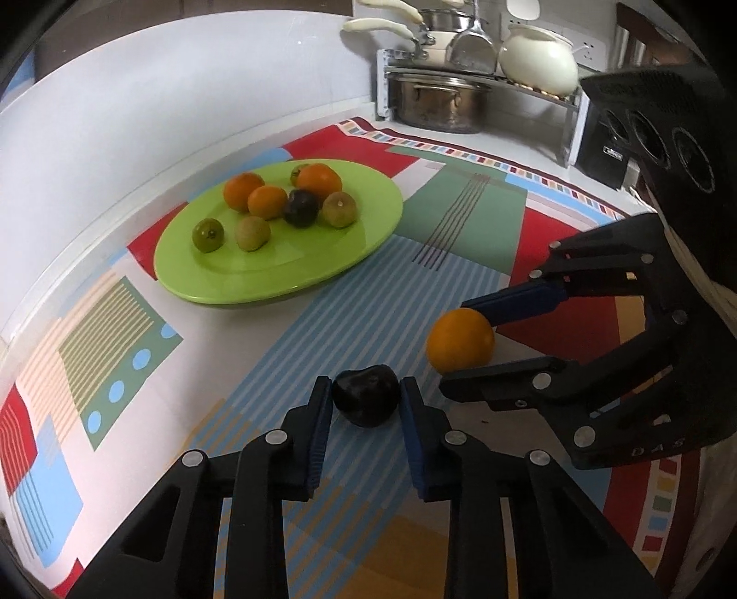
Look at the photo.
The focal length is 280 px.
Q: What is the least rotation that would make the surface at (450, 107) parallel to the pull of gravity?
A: 5 deg
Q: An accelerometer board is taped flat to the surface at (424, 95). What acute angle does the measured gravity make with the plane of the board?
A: 8 deg
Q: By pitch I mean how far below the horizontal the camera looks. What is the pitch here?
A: 48 deg
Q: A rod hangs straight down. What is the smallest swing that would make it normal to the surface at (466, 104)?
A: 87 deg
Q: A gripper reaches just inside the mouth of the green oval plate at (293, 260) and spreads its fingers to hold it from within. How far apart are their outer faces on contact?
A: 19.4 centimetres
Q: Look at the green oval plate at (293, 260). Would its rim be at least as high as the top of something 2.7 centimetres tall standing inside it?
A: no
